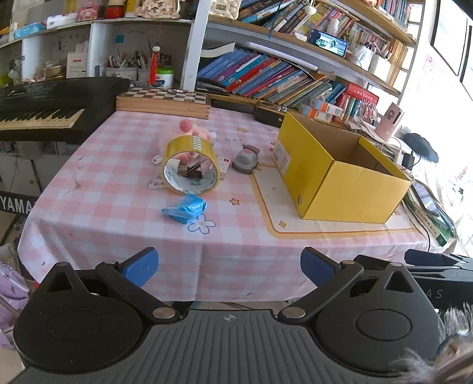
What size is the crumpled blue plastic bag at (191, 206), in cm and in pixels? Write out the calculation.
True size ≈ 5.1 cm
Opposite edges: (172, 218), (203, 200)
Size in the image = sqrt((203 - 172)^2 + (218 - 200)^2) = 36 px
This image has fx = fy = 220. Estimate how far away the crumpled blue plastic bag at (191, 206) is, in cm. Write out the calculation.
Depth = focal length * true size / size in the image = 220 * 5.1 / 36 = 31.2 cm
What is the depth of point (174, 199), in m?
0.333
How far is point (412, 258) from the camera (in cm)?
18.9
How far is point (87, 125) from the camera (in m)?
0.449
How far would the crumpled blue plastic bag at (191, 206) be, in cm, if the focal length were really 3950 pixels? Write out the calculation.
Depth = focal length * true size / size in the image = 3950 * 5.1 / 36 = 559.6 cm
